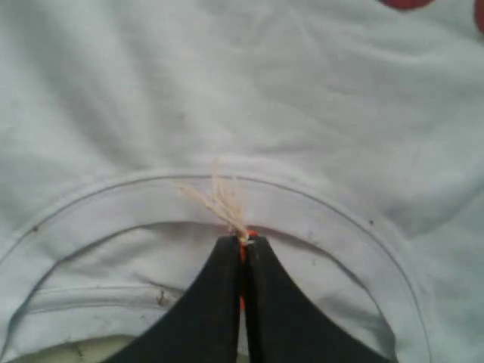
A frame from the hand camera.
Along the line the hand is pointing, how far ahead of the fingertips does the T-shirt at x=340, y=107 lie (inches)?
1.8

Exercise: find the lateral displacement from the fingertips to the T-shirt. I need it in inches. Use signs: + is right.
1.5

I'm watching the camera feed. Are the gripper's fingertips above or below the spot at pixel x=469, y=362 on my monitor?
above

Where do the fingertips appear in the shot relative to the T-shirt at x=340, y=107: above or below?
below

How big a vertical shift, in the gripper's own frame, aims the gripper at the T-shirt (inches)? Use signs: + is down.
-1.6

